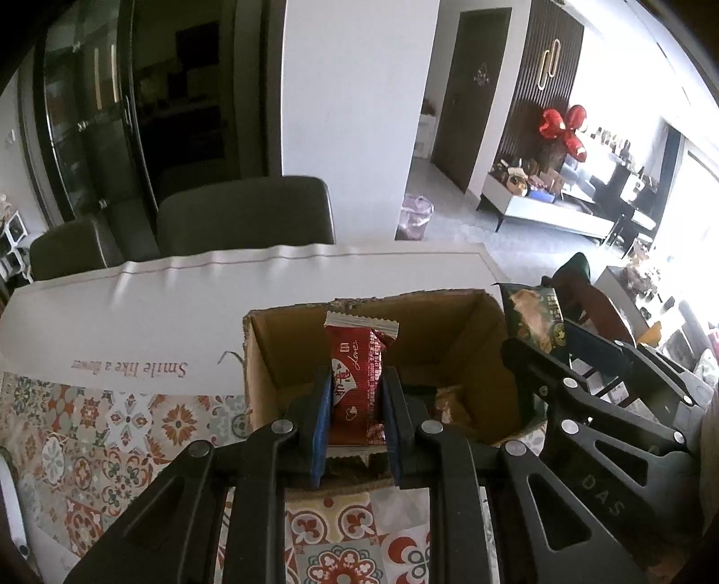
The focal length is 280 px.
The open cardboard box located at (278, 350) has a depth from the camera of 249 mm.
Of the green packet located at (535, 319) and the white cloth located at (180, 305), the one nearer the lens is the green packet.
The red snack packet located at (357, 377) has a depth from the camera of 107 mm.
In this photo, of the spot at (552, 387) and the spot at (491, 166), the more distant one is the spot at (491, 166).
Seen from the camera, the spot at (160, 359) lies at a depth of 329 mm.
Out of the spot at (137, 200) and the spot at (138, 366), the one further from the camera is the spot at (137, 200).
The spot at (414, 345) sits 315 mm from the camera.
